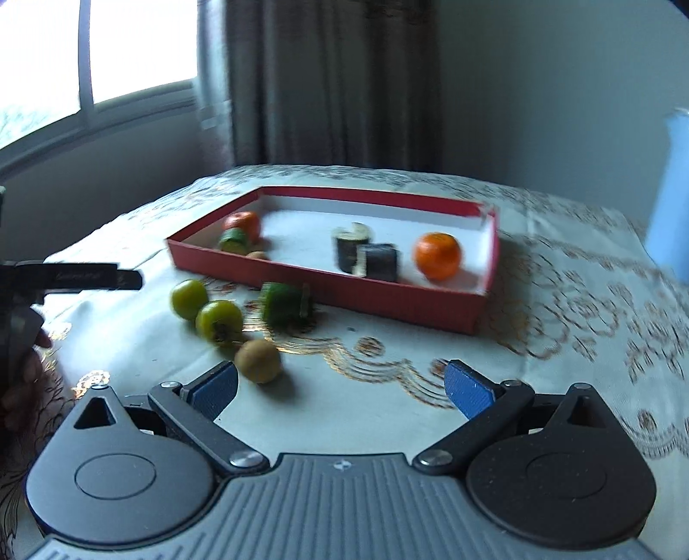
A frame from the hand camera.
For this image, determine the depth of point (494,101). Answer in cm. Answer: 93.9 cm
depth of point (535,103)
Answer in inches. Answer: 32.1 in
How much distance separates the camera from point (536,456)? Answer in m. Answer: 0.050 m
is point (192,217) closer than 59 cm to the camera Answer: Yes
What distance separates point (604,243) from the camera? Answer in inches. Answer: 13.0 in
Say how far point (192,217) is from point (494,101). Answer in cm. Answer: 108.0 cm
